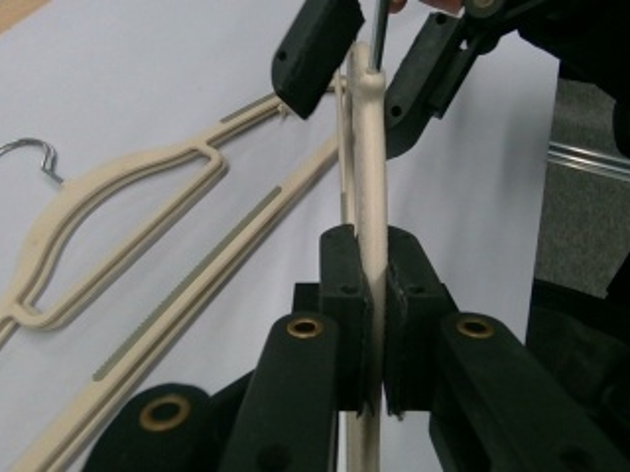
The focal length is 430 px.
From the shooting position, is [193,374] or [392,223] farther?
[392,223]

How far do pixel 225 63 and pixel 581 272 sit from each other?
945mm

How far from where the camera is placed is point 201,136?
30.7 cm

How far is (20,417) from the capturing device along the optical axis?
0.206m

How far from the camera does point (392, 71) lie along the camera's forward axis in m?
0.363

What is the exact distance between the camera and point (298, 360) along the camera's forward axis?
0.064 meters

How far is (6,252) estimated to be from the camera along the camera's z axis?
262mm

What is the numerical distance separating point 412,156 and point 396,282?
23.7 centimetres

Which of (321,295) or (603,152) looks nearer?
(321,295)

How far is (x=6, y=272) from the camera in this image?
0.833 feet

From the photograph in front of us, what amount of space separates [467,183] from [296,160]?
0.392 feet

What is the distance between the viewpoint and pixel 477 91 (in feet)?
1.141

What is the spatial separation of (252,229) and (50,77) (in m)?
0.252

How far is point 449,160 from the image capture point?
0.992 feet

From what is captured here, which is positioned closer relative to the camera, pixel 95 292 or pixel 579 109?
pixel 95 292

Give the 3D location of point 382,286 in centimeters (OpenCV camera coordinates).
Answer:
(1.4, 1.1, 9.0)

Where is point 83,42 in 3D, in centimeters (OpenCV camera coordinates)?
(-21.4, -18.0, 39.6)

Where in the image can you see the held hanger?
(371, 197)
